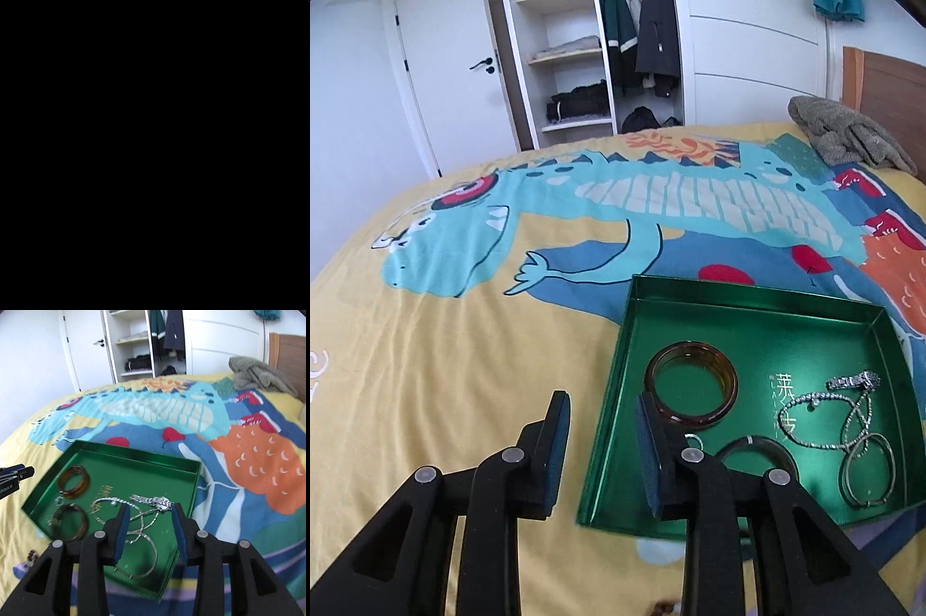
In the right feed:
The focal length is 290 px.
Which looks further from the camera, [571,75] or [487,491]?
[571,75]

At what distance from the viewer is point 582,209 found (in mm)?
443

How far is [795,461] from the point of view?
0.173m

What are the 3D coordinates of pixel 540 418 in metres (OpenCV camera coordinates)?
(-0.062, 0.089, 0.219)

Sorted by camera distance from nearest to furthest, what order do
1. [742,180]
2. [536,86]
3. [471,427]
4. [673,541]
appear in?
[673,541], [471,427], [742,180], [536,86]

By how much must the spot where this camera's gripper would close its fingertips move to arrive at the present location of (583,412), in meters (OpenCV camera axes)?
(-0.020, 0.041, 0.092)

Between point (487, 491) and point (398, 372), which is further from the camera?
point (398, 372)

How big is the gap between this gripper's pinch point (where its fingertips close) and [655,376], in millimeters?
111

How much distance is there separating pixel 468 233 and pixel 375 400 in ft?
1.034

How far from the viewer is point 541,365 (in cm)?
25.3

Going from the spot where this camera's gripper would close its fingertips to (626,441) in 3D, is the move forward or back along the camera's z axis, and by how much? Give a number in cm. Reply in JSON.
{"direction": "forward", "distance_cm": 7.3}

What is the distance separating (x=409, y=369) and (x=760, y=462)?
349 millimetres

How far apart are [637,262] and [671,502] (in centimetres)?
29.6

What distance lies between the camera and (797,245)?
324mm

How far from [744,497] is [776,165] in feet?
2.392

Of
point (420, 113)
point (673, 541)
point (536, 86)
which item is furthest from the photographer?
point (420, 113)

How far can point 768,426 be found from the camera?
0.643ft

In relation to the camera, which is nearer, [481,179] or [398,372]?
[398,372]

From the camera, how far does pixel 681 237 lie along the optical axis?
1.195 feet

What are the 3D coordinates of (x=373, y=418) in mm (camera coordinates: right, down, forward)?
(-263, 116, 215)

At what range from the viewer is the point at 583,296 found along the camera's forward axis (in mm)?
306

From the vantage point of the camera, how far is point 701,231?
369 mm

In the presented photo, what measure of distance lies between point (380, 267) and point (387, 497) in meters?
0.446

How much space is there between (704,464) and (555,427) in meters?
0.049

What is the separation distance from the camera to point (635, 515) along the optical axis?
0.163 m

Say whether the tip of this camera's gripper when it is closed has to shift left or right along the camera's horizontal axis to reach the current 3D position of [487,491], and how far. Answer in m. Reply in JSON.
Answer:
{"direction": "left", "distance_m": 0.025}

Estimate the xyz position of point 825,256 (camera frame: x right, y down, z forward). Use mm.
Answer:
(272, -70, 308)
